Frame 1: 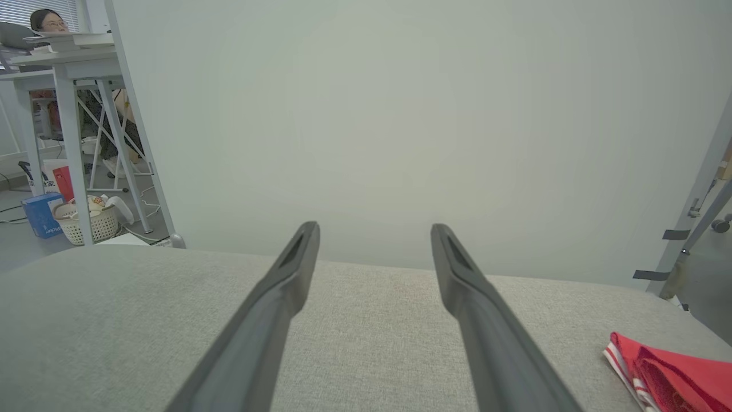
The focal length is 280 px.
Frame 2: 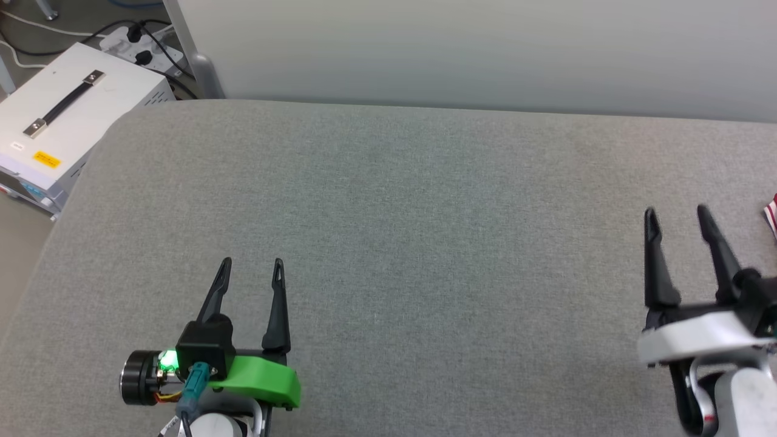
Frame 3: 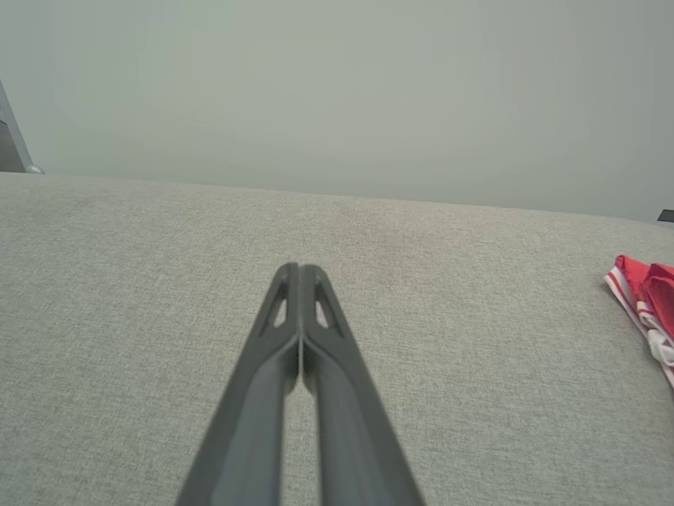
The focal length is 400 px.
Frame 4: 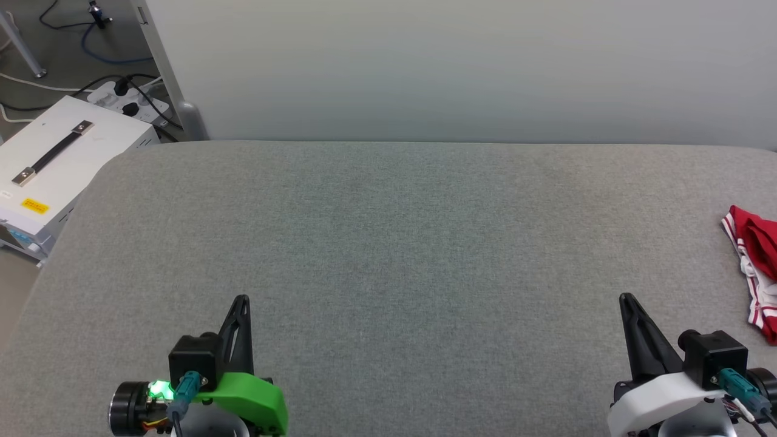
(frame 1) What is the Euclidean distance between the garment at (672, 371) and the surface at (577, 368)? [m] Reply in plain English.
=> About 0.069 metres.
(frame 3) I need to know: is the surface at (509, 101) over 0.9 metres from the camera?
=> No
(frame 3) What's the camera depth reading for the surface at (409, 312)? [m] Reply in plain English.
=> That's 0.290 metres.
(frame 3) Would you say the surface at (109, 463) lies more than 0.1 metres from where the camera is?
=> Yes
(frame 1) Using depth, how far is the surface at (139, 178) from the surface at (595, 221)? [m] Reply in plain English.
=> It comes to 2.529 metres.
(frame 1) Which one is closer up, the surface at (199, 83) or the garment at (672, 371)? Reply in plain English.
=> The garment at (672, 371), I think.
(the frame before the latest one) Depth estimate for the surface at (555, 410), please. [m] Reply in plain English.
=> Its depth is about 0.242 metres.
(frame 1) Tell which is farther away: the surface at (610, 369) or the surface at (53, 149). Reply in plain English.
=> The surface at (53, 149) is deeper.
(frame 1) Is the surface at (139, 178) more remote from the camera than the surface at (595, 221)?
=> Yes
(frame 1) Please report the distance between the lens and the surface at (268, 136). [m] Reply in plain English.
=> I'd say 0.576 metres.
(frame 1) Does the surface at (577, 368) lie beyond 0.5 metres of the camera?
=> No
